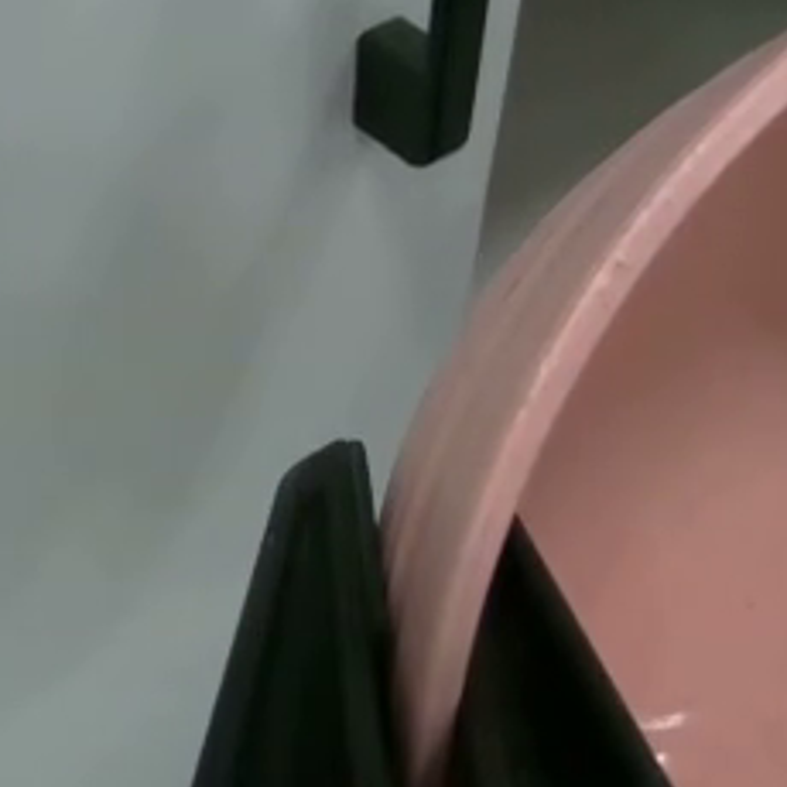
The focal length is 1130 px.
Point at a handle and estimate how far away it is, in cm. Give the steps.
Location: (419, 66)
Endpoints: (365, 33), (480, 49)
Span in pixels = √((480 - 365)² + (49 - 33)²) = 116 px
True span ≈ 2.3 cm
Depth = focal length · true span / span in pixels = 1130 · 2.3 / 116 = 22.4 cm
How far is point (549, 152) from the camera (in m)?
0.49
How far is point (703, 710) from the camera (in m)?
0.17
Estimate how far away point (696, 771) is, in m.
0.17
